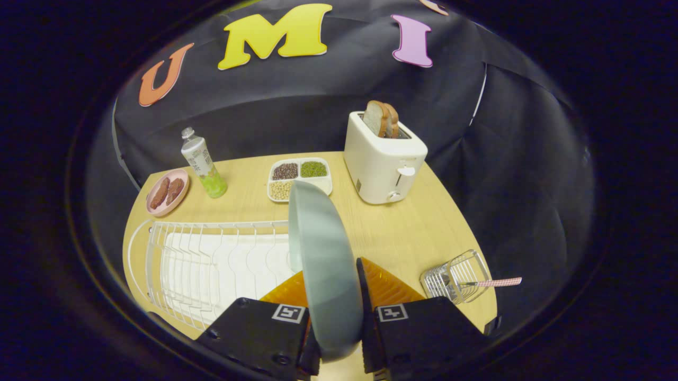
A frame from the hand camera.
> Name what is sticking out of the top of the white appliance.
Slices of bread
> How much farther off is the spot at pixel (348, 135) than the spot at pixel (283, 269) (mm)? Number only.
177
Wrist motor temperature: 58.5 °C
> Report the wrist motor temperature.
58.5 °C
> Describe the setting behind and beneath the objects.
The objects are on a light wooden table in front of a black fabric backdrop.
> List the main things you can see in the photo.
There is a toaster with bread, a bottle, a pink dish, a divided tray, a white wire rack, a small metal wire basket, a pale round dish in the gripper and colorful letters.
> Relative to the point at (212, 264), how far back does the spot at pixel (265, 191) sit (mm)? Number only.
178
